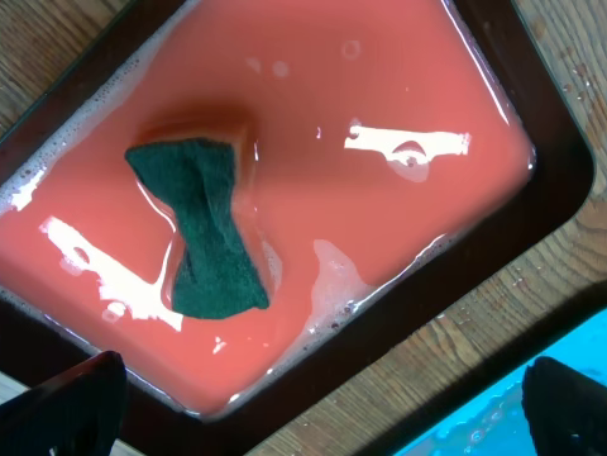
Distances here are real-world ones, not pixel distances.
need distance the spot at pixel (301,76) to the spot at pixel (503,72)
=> 9.3cm
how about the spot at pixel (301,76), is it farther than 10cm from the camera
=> Yes
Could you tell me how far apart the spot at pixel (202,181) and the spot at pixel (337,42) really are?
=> 8.5cm
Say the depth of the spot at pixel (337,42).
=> 18.1cm
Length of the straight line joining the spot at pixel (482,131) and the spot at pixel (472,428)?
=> 22.2cm
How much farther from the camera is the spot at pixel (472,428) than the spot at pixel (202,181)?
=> 12.0cm
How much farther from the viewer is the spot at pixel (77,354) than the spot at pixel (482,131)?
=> 3.0cm
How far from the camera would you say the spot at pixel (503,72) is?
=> 18.3cm
